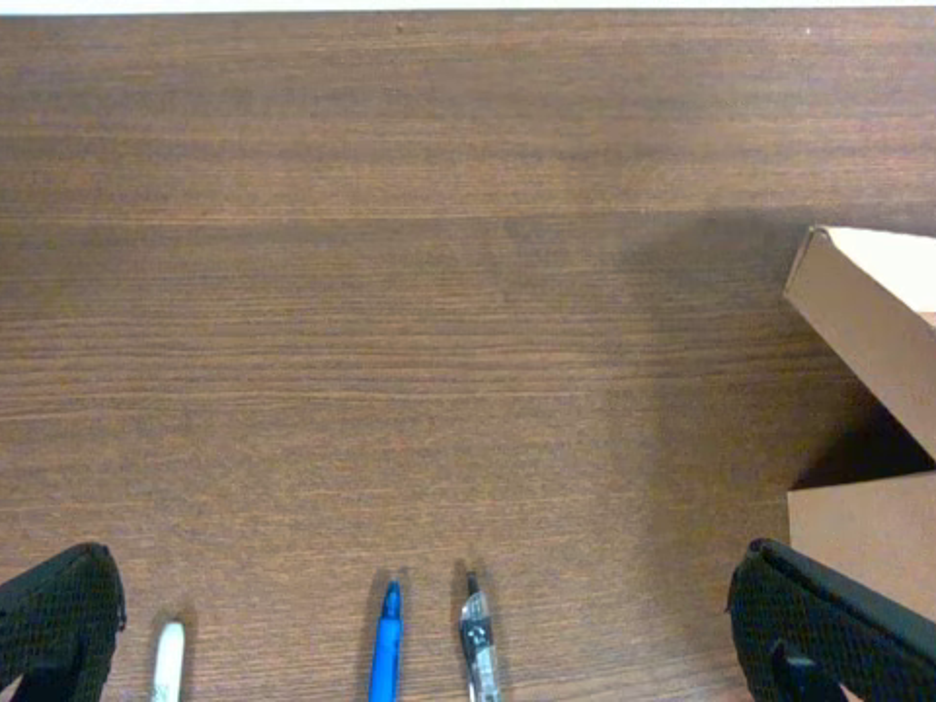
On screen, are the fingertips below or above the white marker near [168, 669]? The fingertips appear above the white marker near [168, 669] in the photo.
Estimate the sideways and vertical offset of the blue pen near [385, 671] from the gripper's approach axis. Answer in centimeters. To line the gripper up with the blue pen near [385, 671] in its own frame, it should move 2.3 cm to the left and 17.9 cm down.
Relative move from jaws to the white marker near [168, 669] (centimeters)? Move 11.9 cm to the left, 17.7 cm down and 11.7 cm forward.
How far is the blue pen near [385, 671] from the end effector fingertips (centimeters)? My estimate: 21.6 cm.
